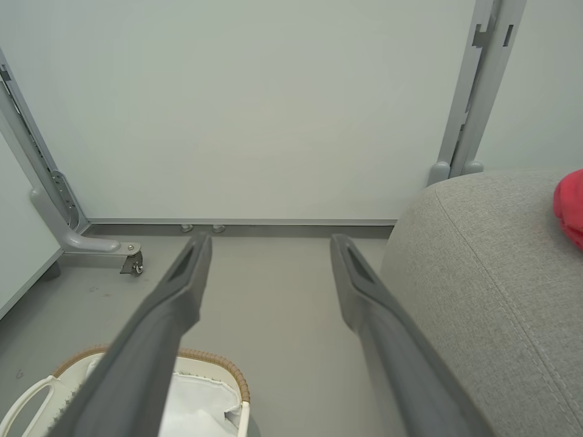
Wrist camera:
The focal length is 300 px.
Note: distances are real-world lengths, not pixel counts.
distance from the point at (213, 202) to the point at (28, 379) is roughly 0.538 m
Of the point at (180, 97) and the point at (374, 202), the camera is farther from the point at (374, 202).
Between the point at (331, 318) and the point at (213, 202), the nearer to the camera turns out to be the point at (331, 318).
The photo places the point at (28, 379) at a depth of 0.512 m.
